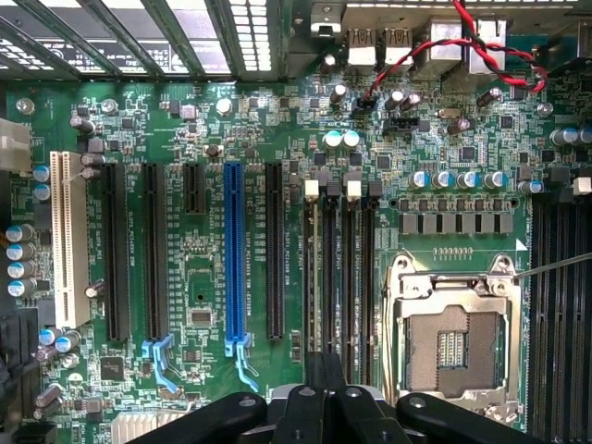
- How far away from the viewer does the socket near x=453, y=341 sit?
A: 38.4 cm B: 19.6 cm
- B
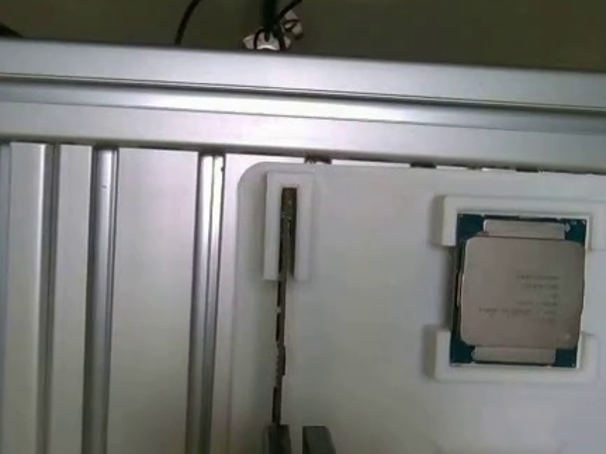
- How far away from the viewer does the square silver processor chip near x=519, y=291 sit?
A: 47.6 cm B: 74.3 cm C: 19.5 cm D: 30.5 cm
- C
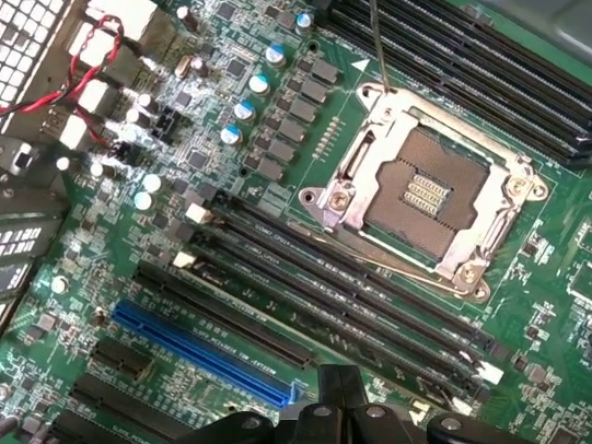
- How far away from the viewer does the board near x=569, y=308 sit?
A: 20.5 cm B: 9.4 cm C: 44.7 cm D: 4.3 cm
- A
